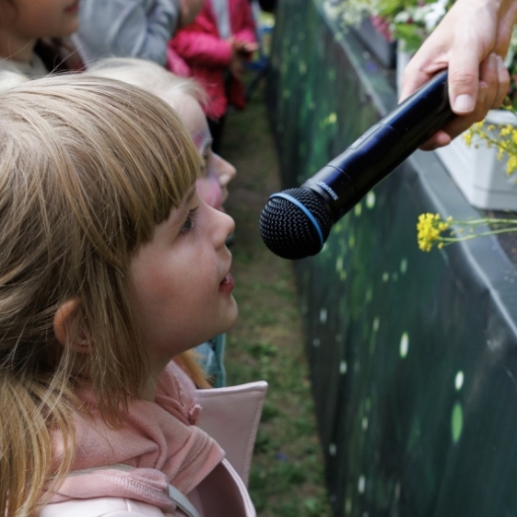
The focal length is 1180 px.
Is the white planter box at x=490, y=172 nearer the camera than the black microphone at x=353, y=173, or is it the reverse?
the black microphone
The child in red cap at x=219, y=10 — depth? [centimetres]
284 cm
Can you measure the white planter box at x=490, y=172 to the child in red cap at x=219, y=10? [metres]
1.78 m
